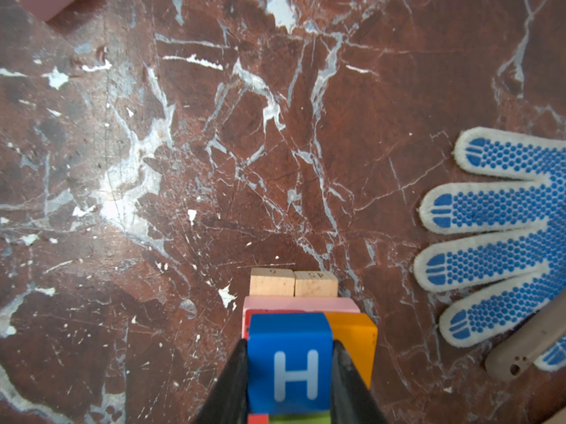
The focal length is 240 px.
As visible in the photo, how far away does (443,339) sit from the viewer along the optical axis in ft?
0.529

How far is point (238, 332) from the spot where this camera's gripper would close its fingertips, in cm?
6.4

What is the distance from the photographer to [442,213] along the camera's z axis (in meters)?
0.147

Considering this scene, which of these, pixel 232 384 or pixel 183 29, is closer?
pixel 232 384

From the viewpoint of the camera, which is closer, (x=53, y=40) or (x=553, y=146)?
(x=53, y=40)

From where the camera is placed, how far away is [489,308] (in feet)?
0.518

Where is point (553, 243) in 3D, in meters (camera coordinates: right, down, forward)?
(0.179, 0.019, 0.157)

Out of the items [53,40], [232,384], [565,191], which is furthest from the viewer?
[565,191]

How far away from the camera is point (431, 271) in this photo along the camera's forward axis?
0.150 metres

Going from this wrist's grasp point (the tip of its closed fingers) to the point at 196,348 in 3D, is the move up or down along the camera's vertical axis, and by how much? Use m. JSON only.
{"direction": "down", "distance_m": 0.027}

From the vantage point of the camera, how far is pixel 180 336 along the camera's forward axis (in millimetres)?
146

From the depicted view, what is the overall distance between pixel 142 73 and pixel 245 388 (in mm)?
150

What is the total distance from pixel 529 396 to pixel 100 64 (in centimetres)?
34.4

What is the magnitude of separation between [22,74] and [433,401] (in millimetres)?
309

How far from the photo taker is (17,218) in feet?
0.433

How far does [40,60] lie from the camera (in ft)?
0.415

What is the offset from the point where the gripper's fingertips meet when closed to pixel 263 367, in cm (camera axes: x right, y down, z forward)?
(-0.7, 0.2, -0.8)

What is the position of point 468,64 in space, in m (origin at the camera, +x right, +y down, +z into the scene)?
(0.114, -0.085, 0.146)

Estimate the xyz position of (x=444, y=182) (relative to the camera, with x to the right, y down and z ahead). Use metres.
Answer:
(0.103, -0.018, 0.151)

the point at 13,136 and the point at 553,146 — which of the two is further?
the point at 553,146

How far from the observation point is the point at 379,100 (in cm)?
14.3

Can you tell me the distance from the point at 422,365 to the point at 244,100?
0.198 metres

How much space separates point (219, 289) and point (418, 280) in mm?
125

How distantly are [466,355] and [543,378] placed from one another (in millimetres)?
66

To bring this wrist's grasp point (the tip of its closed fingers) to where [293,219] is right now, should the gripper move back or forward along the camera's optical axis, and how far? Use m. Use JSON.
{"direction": "forward", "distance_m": 0.051}

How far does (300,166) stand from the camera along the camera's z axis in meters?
0.143

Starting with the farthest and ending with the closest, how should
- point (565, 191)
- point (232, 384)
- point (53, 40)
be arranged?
point (565, 191)
point (53, 40)
point (232, 384)
